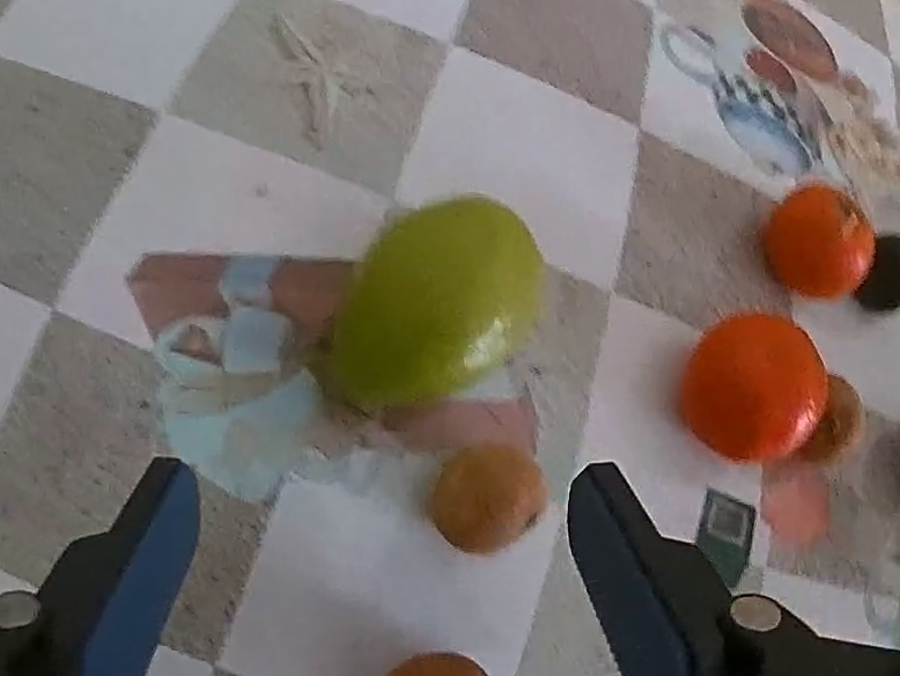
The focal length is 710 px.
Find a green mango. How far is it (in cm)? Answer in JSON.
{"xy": [444, 295], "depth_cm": 14.4}
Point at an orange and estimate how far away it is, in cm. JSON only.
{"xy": [753, 389], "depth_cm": 15.5}
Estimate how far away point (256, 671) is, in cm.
13.9
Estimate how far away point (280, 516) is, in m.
0.153
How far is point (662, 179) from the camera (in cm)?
21.1
